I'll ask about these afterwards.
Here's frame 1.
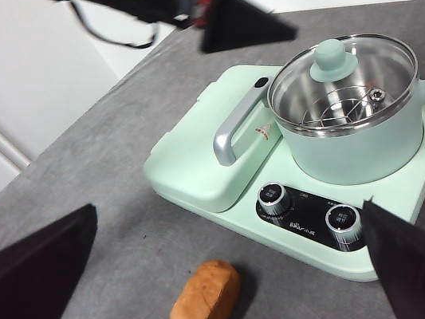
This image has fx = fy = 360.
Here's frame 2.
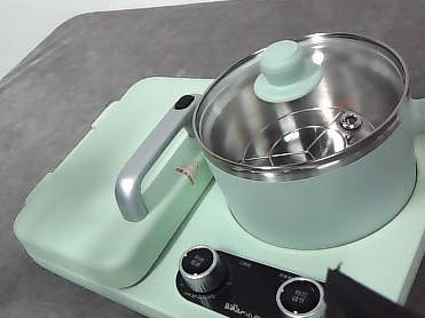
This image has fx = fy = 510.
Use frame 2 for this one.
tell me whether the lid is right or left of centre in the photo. right
